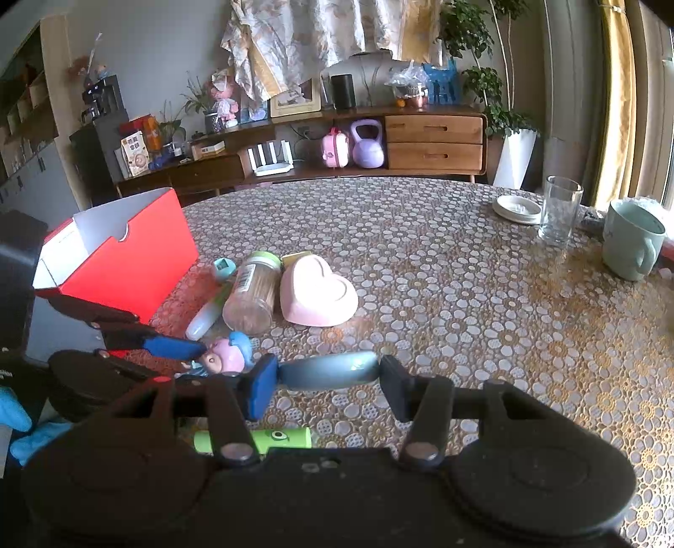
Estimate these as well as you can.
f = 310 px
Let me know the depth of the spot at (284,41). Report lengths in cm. I'd estimate 137.9 cm.
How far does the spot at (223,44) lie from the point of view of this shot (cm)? I'd say 136.8 cm.
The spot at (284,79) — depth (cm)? Around 154.6 cm.
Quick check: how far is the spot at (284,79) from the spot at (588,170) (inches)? Best guess: 68.1 in.
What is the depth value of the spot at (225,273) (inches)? About 13.4 in.
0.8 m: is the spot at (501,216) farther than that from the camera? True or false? false
